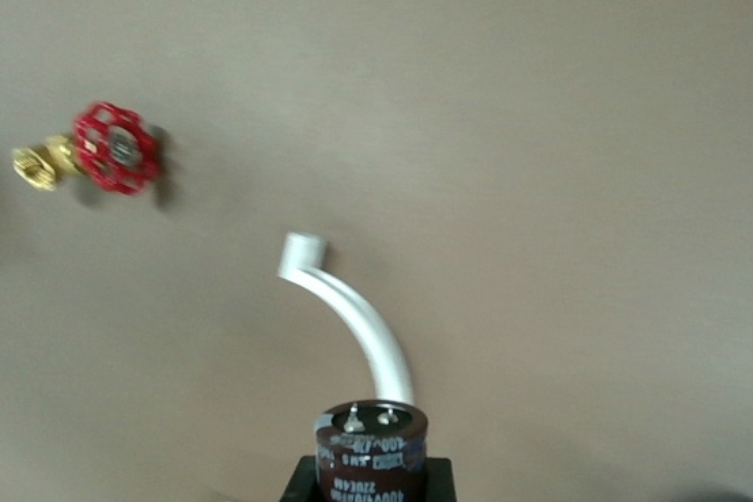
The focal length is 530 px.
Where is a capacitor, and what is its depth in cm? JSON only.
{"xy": [370, 440], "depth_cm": 12.7}
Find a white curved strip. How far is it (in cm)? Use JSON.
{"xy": [301, 263], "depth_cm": 28.2}
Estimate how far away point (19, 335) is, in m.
0.361
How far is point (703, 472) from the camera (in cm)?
26.6
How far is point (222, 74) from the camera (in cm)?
31.0
